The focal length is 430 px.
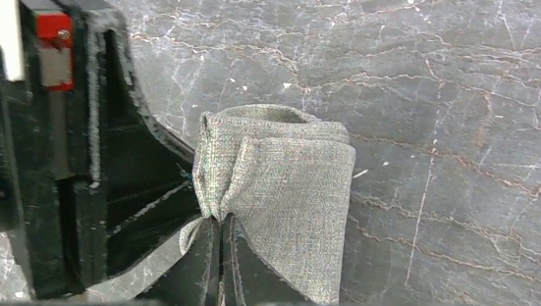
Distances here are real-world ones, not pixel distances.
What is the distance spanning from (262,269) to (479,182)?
14.3cm

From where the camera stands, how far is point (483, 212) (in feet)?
0.65

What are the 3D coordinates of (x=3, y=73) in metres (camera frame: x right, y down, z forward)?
(-0.061, -0.019, 0.093)

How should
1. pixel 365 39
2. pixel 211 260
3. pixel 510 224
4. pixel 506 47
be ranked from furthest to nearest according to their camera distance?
pixel 365 39 > pixel 506 47 > pixel 510 224 > pixel 211 260

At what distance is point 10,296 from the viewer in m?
0.27

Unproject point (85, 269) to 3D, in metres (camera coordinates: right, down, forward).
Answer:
(-0.063, 0.040, 0.137)

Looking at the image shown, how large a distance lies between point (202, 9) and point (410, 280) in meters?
0.21

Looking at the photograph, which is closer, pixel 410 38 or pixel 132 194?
pixel 132 194

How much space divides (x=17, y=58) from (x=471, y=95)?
0.643 ft

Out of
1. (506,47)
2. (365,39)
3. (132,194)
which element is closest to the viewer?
(132,194)

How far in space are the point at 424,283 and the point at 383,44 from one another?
0.409 ft

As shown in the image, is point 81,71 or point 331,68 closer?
point 81,71

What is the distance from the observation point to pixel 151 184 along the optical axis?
0.16m

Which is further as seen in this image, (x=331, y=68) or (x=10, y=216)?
(x=331, y=68)

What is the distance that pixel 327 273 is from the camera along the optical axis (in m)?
0.19

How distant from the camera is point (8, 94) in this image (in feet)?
0.31

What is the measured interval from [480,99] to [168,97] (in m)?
0.18

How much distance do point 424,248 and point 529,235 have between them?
41 mm

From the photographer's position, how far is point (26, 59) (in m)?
0.09

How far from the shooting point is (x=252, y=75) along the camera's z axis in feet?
0.85

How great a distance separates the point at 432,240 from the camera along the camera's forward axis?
200mm

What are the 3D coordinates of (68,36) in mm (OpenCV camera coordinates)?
(-50, -29, 101)

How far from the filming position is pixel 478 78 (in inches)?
8.51
